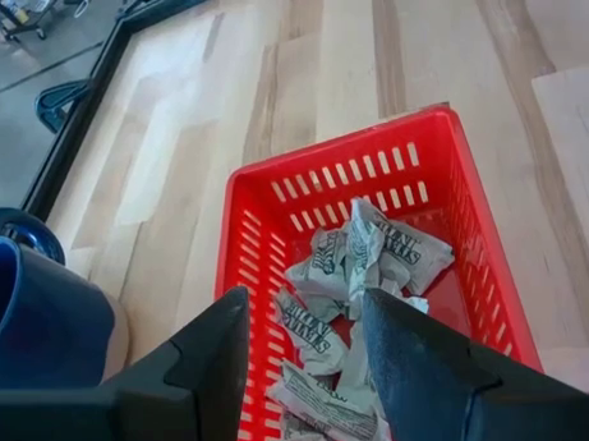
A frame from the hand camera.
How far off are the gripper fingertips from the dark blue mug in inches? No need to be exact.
Approx. 6 in.
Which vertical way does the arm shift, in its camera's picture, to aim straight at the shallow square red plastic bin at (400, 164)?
Up.
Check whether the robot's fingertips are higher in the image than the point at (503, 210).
No.
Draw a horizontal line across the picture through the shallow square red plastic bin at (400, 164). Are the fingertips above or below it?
Below.
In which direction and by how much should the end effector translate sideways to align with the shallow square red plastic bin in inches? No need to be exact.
Right 2 in.
